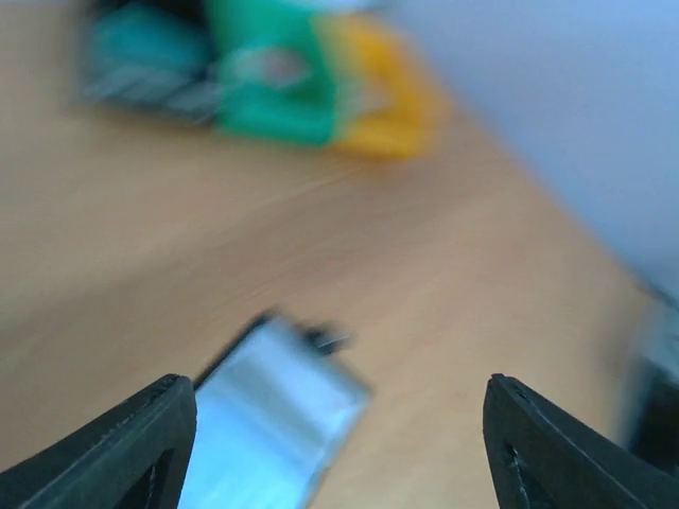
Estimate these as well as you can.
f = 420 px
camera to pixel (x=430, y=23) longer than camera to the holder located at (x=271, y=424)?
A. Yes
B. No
A
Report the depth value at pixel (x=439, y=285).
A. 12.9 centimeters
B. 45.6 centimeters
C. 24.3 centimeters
B
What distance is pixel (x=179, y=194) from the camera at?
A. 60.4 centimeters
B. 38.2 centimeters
B
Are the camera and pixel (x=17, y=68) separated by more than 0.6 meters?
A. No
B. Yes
A
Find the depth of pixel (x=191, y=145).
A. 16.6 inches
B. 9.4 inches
A
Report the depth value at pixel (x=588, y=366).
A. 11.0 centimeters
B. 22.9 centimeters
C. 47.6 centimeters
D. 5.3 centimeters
C
